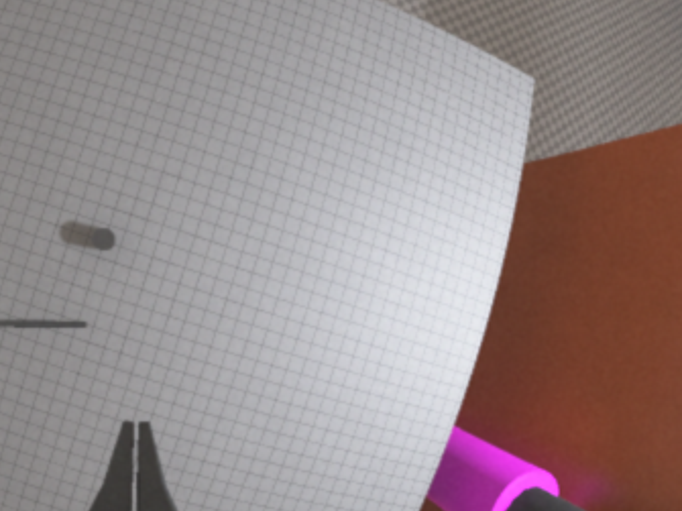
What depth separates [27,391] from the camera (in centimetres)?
37.5

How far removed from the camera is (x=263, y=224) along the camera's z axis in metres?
0.442

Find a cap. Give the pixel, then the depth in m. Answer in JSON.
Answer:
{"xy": [102, 239], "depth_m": 0.379}

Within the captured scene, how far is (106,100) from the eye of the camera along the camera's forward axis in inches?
15.66

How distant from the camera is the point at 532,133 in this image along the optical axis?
4.806ft

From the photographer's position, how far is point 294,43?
0.454 meters

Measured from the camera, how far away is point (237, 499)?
436 millimetres

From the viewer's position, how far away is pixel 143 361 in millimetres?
408

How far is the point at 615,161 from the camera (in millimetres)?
636
